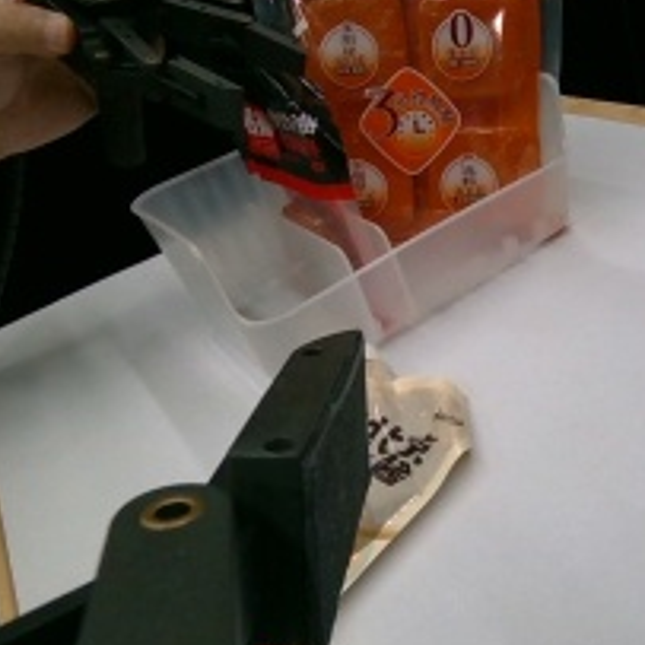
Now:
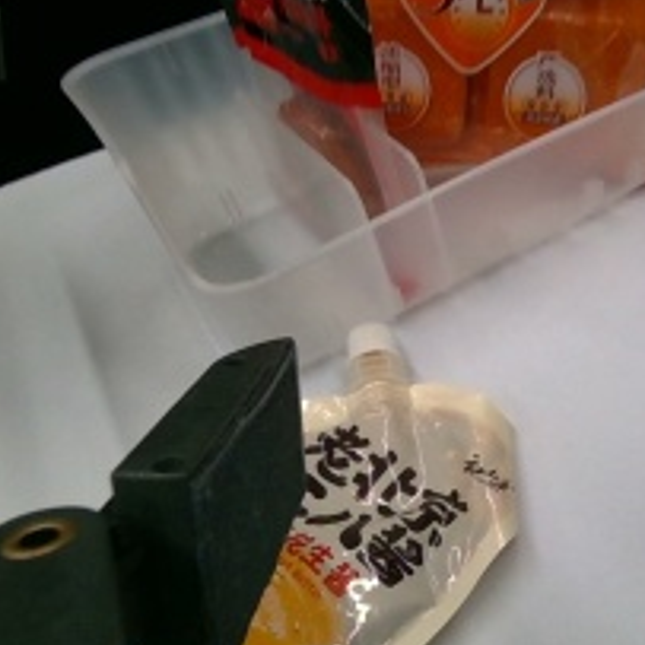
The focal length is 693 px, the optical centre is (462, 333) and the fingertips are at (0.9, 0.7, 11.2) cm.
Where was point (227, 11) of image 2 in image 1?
[240, 149]
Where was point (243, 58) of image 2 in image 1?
[253, 180]
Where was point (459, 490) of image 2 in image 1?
[431, 432]
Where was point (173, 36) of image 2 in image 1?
[202, 170]
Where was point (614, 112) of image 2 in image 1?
[516, 188]
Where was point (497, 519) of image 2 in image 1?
[456, 441]
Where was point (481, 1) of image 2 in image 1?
[416, 125]
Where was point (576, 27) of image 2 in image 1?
[484, 135]
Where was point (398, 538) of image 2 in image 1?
[394, 460]
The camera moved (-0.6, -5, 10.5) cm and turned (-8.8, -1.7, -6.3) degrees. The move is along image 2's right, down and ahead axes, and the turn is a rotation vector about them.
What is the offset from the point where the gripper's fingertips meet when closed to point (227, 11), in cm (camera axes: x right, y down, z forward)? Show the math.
Match in image 1: (240, 149)
Lens distortion: small
Without the rotation = (240, 149) rotated by (8.8, 1.7, 6.3) degrees = (279, 8)
Shift in x = 279 - 227 = 52 px
Pixels from centre = 279 - 462 = -183 px
Depth = (focal length * move right - pixels from centre * move ahead) / shift = (693 * (-0.6) - (-183) * 10.5) / 52 = (-415.8 - (-1921.5)) / 52 = 1505.7 / 52 = 29.0 cm
Right of the camera ~ -10.0 cm
Down from the camera ~ -13.6 cm
Offset = (right, down, depth) - fingertips = (-10.0, -13.6, 29.0) - (0.9, 0.7, 11.2) = (-10.9, -14.3, 17.8) cm
Would the fingertips close on that exact spot? no
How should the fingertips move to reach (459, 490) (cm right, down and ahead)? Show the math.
Match in image 1: (431, 432)
Lens distortion: small
Without the rotation = (431, 432) rotated by (8.8, 1.7, 6.3) degrees = (447, 322)
Shift in y = 322 - 490 = -168 px
Pixels from centre = 322 - 333 = -11 px
Depth = (focal length * move down - pixels from centre * move ahead) / shift = (693 * (-5) - (-11) * 10.5) / (-168) = (-3465 - (-115.5)) / (-168) = -3349.5 / (-168) = 19.9 cm
Right of the camera = (x - centre x) * depth / focal length = (459 - 462) * 19.9 / 693 = -0.1 cm
Down from the camera = (y - centre y) * depth / focal length = (490 - 333) * 19.9 / 693 = 4.5 cm
Offset = (right, down, depth) - fingertips = (-0.1, 4.5, 19.9) - (0.9, 0.7, 11.2) = (-1.0, 3.8, 8.7) cm
Would the fingertips close on that exact spot? no
